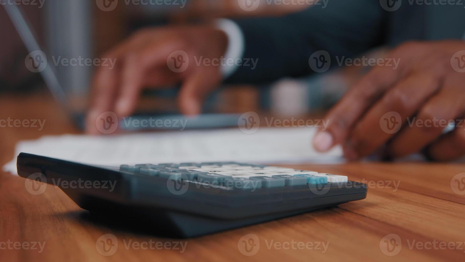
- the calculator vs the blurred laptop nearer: The calculator
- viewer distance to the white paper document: 0.482 m
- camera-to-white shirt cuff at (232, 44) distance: 0.804 m
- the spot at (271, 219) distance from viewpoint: 0.334 m
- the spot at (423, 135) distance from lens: 0.465 m
